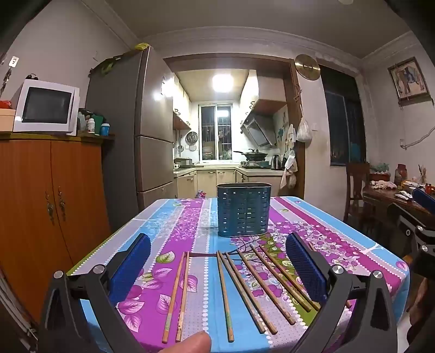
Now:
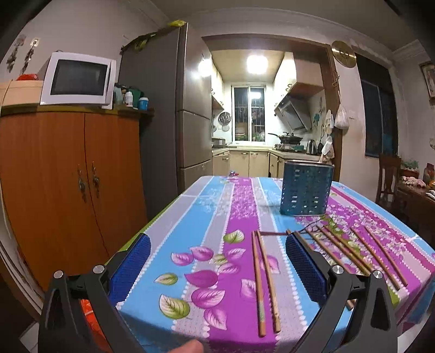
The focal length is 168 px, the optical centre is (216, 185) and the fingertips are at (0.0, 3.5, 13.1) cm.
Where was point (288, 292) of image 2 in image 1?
[199, 309]
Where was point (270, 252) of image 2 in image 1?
[193, 273]
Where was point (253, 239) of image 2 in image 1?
[181, 260]
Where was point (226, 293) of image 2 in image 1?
[145, 304]
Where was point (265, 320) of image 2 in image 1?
[169, 329]
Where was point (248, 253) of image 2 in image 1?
[172, 272]
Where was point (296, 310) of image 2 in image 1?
[202, 326]
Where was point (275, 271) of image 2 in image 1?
[191, 290]
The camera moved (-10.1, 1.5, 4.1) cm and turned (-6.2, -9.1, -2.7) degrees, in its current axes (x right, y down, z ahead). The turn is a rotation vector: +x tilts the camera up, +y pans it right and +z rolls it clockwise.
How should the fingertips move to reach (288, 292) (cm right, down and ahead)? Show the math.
In image 1: (199, 309)
Lens distortion: too large to triangulate
Depth: about 18.2 cm
Right of the camera: about 10.0 cm
Down from the camera: about 14.8 cm
Offset = (right, down, depth) - fingertips = (10.0, 14.8, 18.2) - (0.0, 3.5, 13.1) = (10.0, 11.3, 5.1) cm
Between the fingers? no
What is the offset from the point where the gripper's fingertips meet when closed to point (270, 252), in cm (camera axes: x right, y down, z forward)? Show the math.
In image 1: (193, 273)
Lens distortion: too large to triangulate
Depth: about 27.5 cm
Right of the camera: about 9.7 cm
Down from the camera: about 12.2 cm
Offset = (right, down, depth) - fingertips = (9.7, 12.2, 27.5) - (0.0, 3.5, 13.1) = (9.7, 8.7, 14.4) cm
Between the fingers? no
